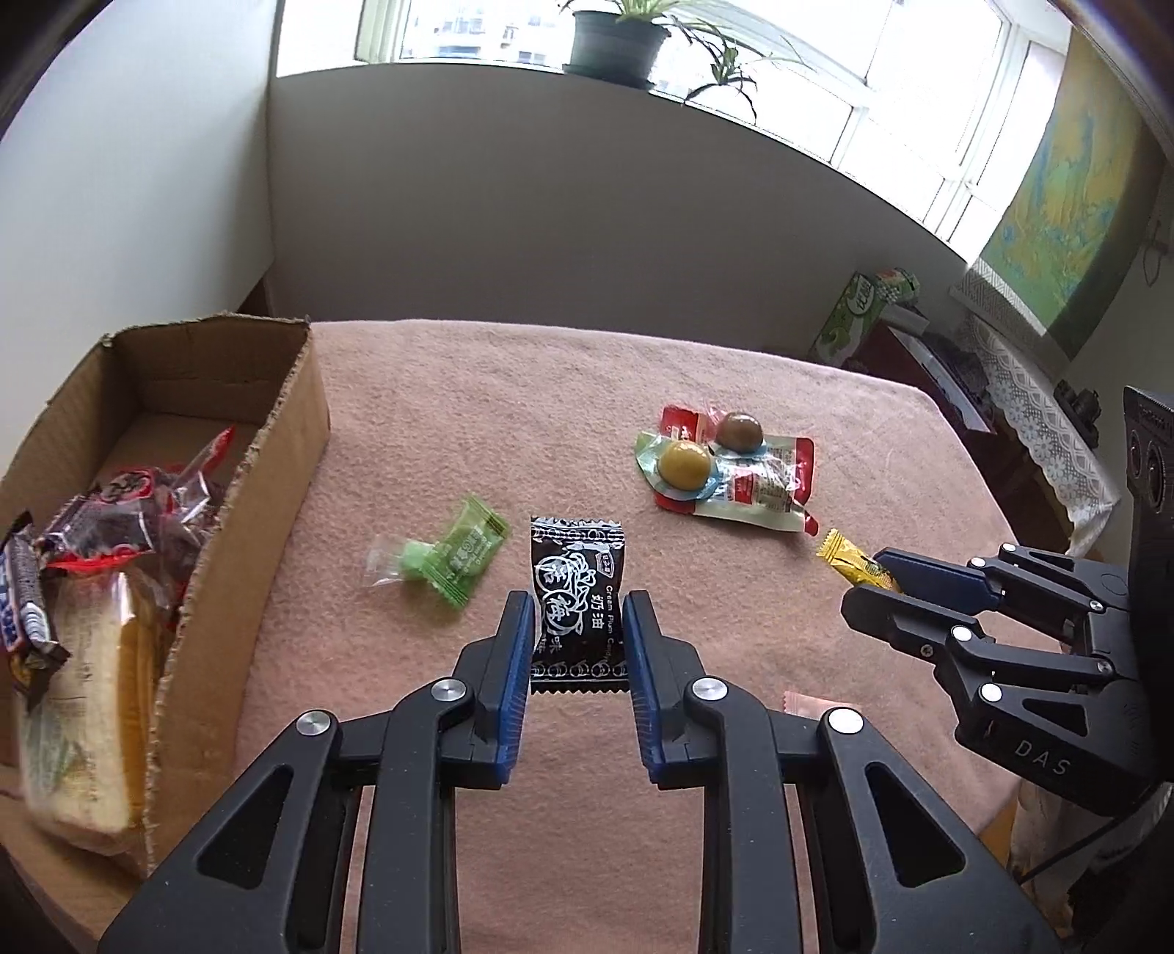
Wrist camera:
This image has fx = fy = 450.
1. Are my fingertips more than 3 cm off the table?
yep
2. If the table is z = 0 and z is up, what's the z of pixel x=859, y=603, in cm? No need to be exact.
7
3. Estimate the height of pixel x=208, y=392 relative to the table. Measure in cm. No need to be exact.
2
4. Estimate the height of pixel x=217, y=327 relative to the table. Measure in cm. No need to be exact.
6
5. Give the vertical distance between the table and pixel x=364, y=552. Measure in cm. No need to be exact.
0
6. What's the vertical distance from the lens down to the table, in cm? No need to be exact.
17
